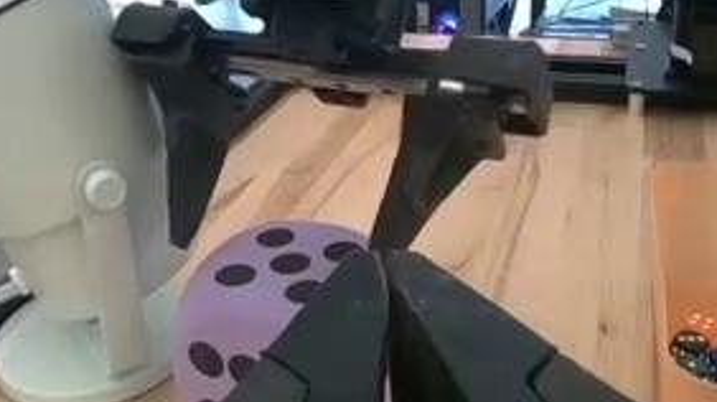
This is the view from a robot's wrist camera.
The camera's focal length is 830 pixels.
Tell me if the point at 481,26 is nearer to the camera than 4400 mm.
yes
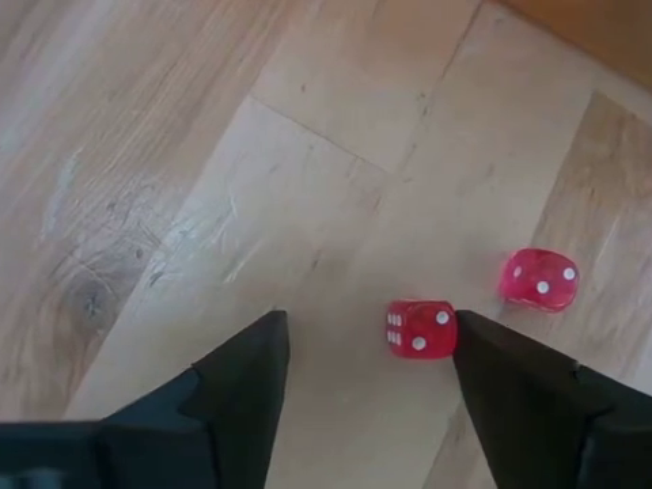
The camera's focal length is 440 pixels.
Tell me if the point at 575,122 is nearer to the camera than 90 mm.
no
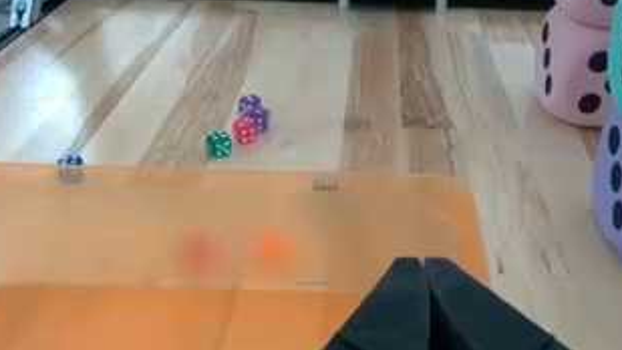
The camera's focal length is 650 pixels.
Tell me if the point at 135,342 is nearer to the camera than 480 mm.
yes
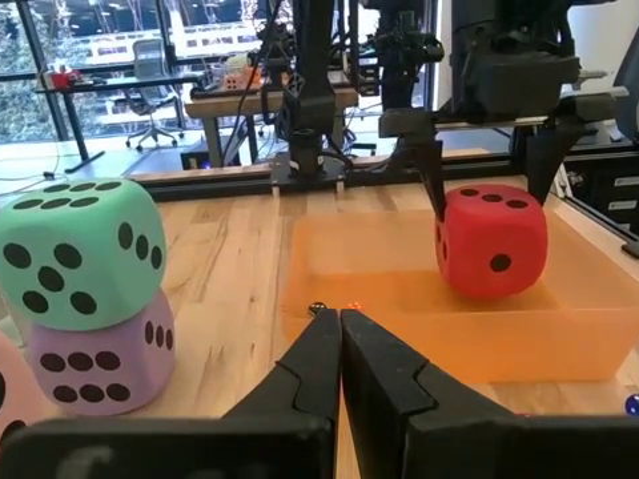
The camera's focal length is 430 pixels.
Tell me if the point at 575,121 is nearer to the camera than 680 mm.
yes
